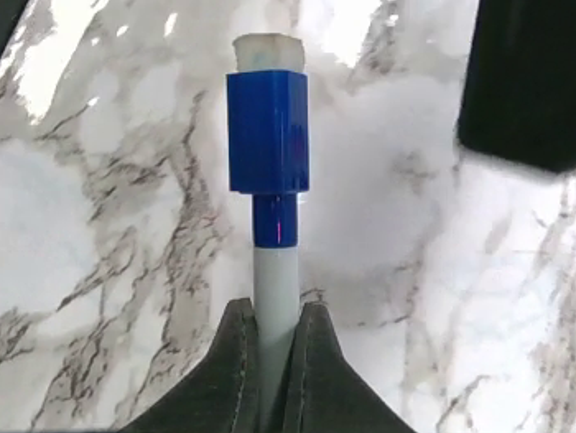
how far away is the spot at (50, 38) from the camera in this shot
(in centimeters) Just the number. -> 21.0
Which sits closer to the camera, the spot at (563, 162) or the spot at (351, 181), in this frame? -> spot at (563, 162)
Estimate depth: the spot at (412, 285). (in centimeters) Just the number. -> 23.5
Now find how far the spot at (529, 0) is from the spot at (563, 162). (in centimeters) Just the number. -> 1.6
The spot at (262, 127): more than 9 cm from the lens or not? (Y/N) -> Y
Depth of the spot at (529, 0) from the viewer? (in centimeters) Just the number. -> 6.0
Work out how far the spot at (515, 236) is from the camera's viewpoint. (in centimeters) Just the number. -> 24.6
